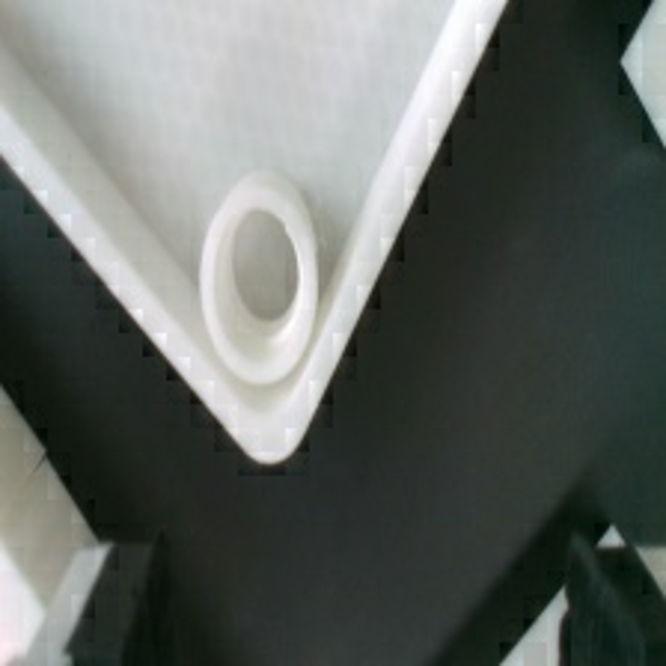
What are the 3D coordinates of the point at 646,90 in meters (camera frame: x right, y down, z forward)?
(0.102, -0.044, 0.155)

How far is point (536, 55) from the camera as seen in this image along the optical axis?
15.6 cm

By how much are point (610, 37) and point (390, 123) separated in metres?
0.07

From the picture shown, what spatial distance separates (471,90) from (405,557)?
99 mm

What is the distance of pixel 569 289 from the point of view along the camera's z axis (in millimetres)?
169

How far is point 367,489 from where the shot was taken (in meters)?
0.18

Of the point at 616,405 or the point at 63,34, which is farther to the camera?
the point at 616,405

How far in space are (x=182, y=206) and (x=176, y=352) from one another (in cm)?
3.2

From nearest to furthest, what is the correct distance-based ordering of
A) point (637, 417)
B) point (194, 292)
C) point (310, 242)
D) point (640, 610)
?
point (640, 610), point (310, 242), point (194, 292), point (637, 417)

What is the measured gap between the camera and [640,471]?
0.598 feet

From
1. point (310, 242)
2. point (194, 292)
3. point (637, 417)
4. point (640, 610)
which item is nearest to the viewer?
point (640, 610)

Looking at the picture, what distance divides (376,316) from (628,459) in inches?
4.10

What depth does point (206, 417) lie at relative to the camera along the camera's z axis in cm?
16.8

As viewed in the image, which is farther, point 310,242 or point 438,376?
point 438,376

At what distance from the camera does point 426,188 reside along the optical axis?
0.16m

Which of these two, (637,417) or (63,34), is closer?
(63,34)

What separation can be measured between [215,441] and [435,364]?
8.1 cm

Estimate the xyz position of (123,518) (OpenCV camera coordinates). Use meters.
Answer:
(-0.078, 0.039, 0.172)

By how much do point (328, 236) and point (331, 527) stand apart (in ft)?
0.21

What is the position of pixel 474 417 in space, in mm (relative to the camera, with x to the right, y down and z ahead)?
(51, 19, 175)

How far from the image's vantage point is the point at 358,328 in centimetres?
16.6

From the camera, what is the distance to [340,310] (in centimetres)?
14.0

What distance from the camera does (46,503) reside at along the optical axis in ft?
0.49
